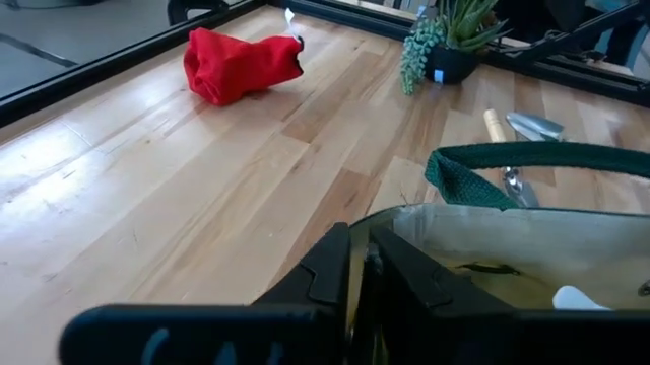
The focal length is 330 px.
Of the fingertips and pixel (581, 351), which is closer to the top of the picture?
The fingertips are closer to the top edge than pixel (581, 351).
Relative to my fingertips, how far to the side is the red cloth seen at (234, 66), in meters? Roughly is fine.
0.12m to the left, roughly.
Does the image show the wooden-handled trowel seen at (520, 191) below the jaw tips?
No.
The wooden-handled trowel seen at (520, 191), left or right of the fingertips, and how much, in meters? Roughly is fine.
0.20m to the right to line up with the wooden-handled trowel seen at (520, 191).
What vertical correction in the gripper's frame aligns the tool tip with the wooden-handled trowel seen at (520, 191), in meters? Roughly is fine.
The up/down move of the end effector in its own frame that lines it up with the wooden-handled trowel seen at (520, 191) is 0.07m down.
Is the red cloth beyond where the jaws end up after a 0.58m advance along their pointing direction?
no
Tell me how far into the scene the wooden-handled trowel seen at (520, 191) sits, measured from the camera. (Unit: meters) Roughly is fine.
About 0.35m.
